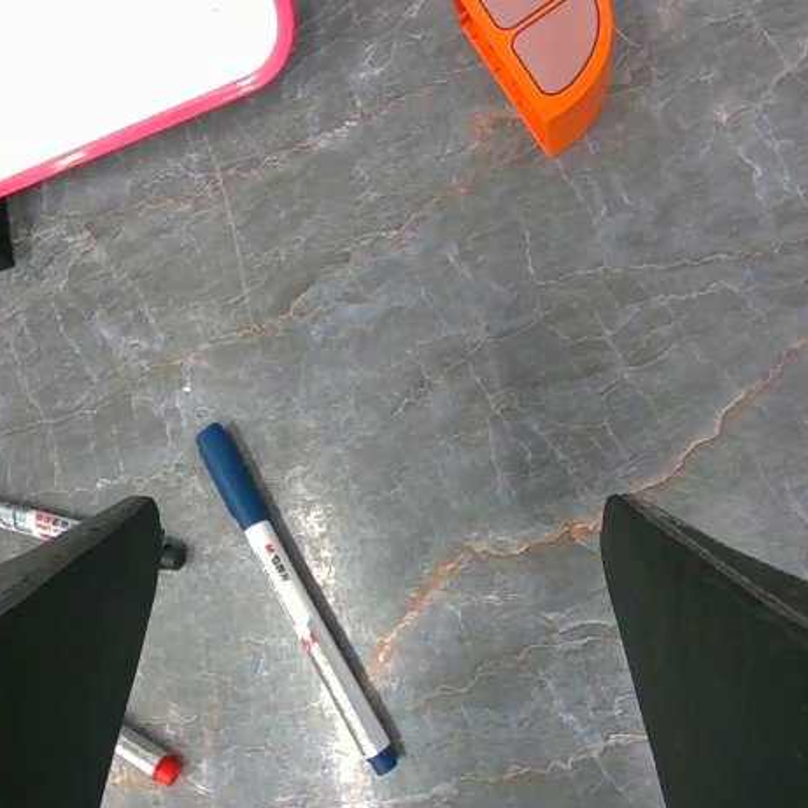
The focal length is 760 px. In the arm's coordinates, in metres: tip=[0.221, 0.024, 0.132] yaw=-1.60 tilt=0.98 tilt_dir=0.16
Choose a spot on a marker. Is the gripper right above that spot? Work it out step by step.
Marker: pixel (218, 447)
Where the gripper would land: (481, 493)
Error right in the image ≈ -0.099 m
Error up in the image ≈ 0.017 m
Image right, in the arm's axes = (cos(yaw), sin(yaw)) = (cos(-1.60), sin(-1.60)) = (-0.029, -1.000)
Image up, in the arm's axes = (-sin(yaw), cos(yaw)) = (1.000, -0.029)
Move = error right · image right + error up · image up = -0.099 · (-0.029, -1.000) + 0.017 · (1.000, -0.029) = (0.020, 0.099) m
New position = tip + move = (0.221, 0.024) + (0.020, 0.099) = (0.241, 0.123) m
Length of the move = √(0.020² + 0.099²) = 0.101 m
Lined up (within 0.02 m)? 0.101 ≥ 0.02, so no
